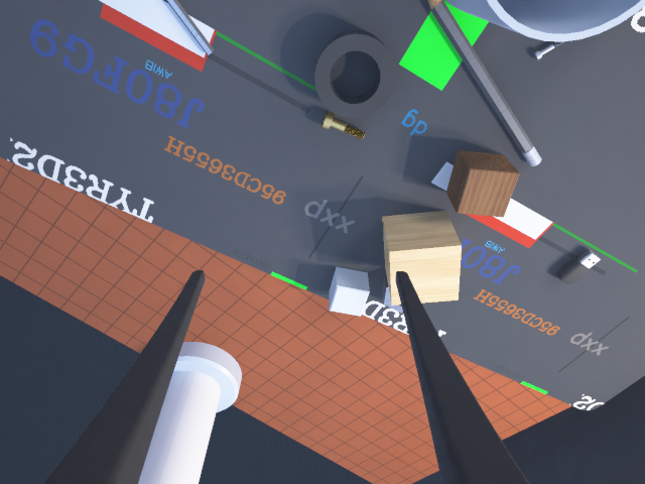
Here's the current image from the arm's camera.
**Which one's further back, the surface at (306,353) or the bolt located at (341,126)?**
the surface at (306,353)

**camera to the block located at (349,291) distance pls**
35.5 cm

**Which of the pencil located at (484,80) and the plug located at (577,267) is the camera farther from?**
the plug

**How far is the cube located at (422,255) from where the picture was taken?**
30.7 cm

**The surface at (501,291) vs the surface at (299,437): is the first one nearer the camera?**
yes

**At what distance from the camera does the surface at (437,195) appear?**
33.6 cm

